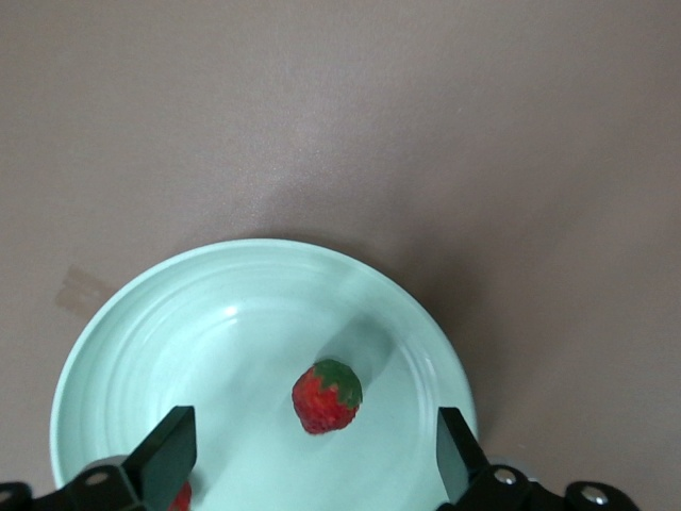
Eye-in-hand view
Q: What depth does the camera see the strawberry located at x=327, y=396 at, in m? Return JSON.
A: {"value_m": 0.184}
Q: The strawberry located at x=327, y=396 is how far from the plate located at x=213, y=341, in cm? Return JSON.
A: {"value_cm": 6.6}
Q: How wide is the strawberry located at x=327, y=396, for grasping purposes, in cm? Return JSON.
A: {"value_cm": 3.2}
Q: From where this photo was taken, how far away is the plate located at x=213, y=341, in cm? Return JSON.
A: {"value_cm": 20.7}
